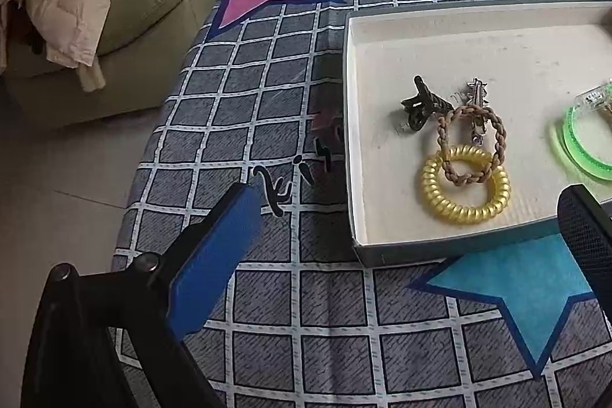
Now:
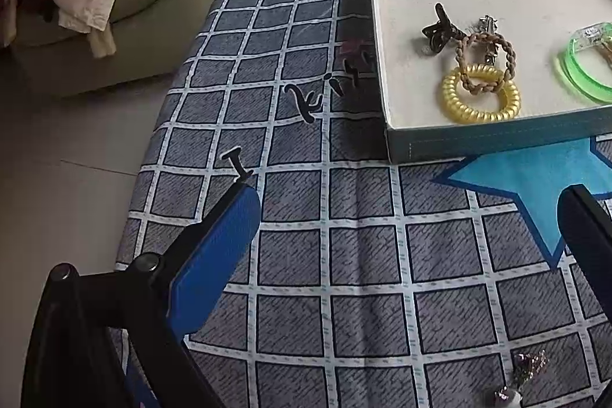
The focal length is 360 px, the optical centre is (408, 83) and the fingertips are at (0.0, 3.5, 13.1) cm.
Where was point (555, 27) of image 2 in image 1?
[552, 83]
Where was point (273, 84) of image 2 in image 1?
[241, 164]
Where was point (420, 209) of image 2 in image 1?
[396, 318]
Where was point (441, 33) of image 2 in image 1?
[421, 108]
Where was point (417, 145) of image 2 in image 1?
[390, 256]
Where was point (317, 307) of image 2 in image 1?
out of view
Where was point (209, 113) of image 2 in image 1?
[178, 195]
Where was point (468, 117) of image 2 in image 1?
[449, 214]
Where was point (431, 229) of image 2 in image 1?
[407, 339]
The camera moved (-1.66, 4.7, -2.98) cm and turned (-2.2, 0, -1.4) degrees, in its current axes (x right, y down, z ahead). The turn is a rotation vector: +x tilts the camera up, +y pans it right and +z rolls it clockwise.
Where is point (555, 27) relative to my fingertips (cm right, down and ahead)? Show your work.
In image 1: (552, 83)
Lens distortion: too large to triangulate
Depth: about 31.4 cm
Right of the camera: about 13.8 cm
Down from the camera: about -5.2 cm
From the fingertips = (right, down, depth) - fingertips = (13.8, -5.2, 31.4) - (0.0, 3.5, 13.1) = (13.8, -8.7, 18.3) cm
Between the fingers? no
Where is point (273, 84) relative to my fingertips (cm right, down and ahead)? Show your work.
In image 1: (241, 164)
Lens distortion: too large to triangulate
Depth: about 27.1 cm
Right of the camera: about -10.7 cm
Down from the camera: about 0.0 cm
From the fingertips = (right, down, depth) - fingertips = (-10.7, 0.0, 27.1) - (0.0, 3.5, 13.1) = (-10.7, -3.5, 14.0) cm
Between the fingers? no
